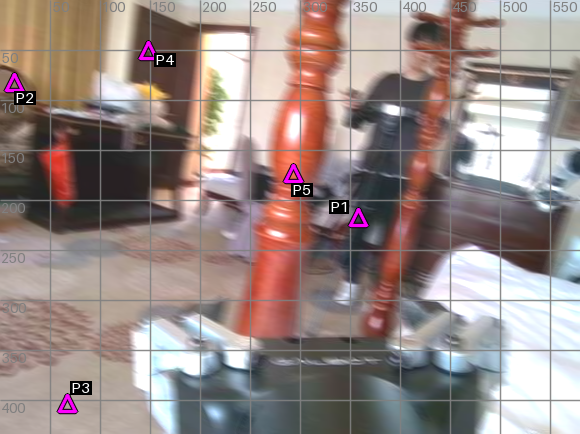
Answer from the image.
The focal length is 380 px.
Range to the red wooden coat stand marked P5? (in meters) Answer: 0.52 m.
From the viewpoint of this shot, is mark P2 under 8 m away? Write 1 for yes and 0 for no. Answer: 1
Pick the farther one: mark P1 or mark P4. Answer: Mark P4.
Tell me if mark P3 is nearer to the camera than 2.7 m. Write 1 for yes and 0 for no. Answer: 1
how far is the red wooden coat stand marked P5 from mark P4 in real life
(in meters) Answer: 4.51 m.
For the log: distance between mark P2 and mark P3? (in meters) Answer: 3.51 m.
